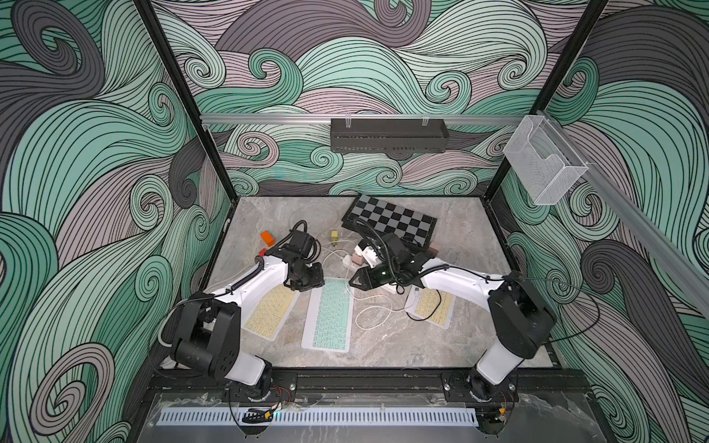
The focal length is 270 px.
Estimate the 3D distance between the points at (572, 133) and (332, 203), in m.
0.876
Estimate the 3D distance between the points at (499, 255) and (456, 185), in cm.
36.7
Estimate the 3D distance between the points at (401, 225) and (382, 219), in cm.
8.3
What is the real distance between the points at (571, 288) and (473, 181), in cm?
57.4
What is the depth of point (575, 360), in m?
0.808
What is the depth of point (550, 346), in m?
0.845
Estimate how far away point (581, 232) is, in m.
0.789
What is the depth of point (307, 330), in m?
0.853
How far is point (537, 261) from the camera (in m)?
0.967
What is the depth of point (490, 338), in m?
0.841
